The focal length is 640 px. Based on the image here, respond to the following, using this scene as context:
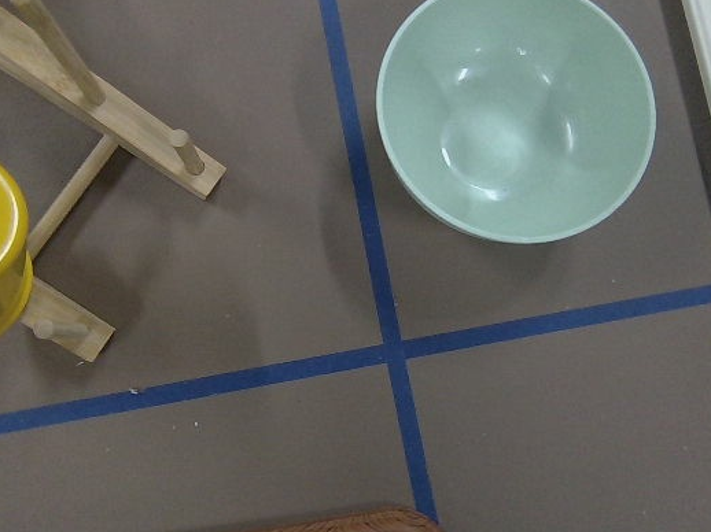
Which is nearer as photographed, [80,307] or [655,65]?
[80,307]

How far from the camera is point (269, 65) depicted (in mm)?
356

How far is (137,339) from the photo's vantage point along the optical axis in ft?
1.086

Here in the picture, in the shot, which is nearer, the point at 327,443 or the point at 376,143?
the point at 327,443

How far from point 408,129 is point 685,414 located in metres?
0.212

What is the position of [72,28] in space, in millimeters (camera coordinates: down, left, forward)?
(-133, 158, 352)

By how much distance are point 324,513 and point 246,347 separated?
0.306 ft

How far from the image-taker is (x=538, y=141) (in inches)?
13.38

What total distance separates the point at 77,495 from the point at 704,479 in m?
0.324

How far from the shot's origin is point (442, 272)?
34.5cm

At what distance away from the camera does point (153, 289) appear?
335 millimetres

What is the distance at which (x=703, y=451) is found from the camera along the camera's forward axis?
1.116ft

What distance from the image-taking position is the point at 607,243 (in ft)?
1.152

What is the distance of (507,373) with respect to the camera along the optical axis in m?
0.340

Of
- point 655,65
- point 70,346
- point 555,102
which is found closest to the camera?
point 70,346

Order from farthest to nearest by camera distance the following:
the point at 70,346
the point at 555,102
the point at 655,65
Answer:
the point at 655,65 → the point at 555,102 → the point at 70,346

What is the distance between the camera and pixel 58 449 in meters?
0.321

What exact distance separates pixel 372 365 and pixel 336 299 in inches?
1.56

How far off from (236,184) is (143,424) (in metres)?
0.134

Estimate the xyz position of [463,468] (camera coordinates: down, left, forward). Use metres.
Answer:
(0.105, -0.056, 0.332)

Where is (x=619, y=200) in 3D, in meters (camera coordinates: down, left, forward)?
(-0.030, -0.122, 0.295)

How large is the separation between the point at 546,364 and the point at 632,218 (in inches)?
3.71

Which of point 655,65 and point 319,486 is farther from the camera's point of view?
point 655,65
